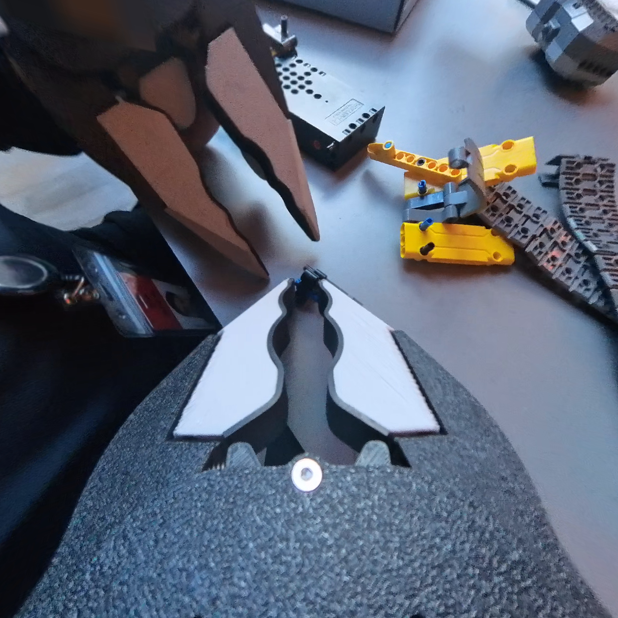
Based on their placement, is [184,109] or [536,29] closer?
[184,109]

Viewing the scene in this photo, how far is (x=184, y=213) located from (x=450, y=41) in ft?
1.179

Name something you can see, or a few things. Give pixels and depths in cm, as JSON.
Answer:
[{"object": "yellow brick assembly", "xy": [458, 207], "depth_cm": 16.0}]

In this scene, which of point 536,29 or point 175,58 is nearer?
point 175,58

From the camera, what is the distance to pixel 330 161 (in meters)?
0.198

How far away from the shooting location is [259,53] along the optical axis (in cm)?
12.1

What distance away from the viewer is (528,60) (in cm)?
27.1

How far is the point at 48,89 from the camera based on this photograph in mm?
102

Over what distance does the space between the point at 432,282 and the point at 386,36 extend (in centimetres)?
30.2

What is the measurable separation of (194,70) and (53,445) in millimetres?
193

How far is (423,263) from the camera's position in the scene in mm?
173

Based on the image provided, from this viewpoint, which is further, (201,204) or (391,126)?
(391,126)

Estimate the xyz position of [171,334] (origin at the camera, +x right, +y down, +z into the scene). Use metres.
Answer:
(-0.142, 0.027, 0.269)

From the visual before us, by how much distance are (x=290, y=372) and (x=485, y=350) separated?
11.4 centimetres

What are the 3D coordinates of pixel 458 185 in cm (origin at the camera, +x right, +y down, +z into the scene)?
(8.8, -7.3, 15.3)

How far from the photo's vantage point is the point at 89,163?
1.189 meters

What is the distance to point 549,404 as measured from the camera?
0.140m

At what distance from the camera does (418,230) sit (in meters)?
0.166
